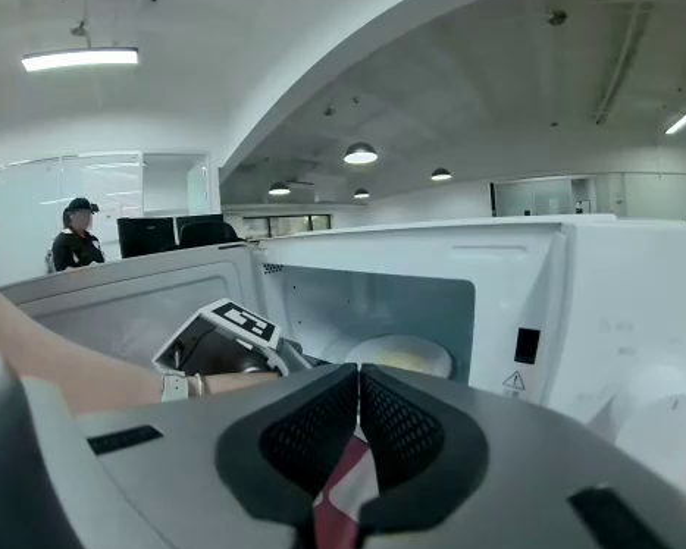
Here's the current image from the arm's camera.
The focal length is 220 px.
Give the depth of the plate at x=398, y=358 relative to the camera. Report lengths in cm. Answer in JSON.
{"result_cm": 32.3}
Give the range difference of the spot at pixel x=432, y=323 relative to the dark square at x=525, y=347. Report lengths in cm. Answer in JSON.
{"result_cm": 31.9}
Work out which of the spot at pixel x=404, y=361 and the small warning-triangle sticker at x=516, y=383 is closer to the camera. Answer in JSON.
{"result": "small warning-triangle sticker at x=516, y=383"}
